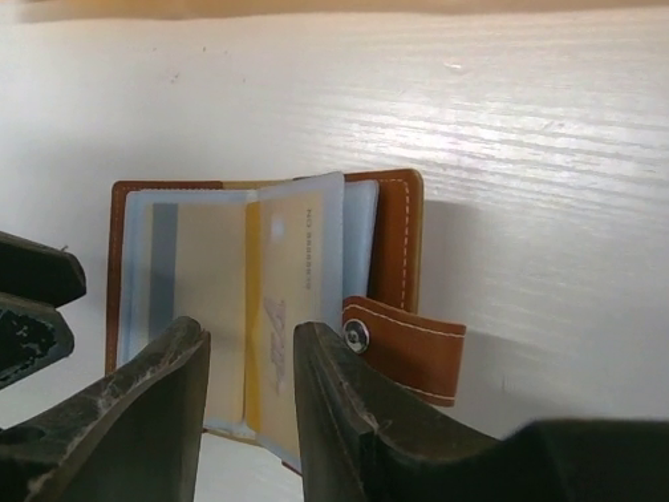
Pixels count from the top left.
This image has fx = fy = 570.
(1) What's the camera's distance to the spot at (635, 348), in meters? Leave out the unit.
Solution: 0.17
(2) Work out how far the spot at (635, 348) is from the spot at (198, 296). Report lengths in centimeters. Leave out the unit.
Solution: 15
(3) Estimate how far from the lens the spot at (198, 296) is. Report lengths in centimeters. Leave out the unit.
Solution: 23
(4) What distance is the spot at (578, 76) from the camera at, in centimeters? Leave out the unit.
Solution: 18
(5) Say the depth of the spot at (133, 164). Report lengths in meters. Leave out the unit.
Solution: 0.26
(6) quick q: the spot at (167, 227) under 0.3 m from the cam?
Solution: Yes.
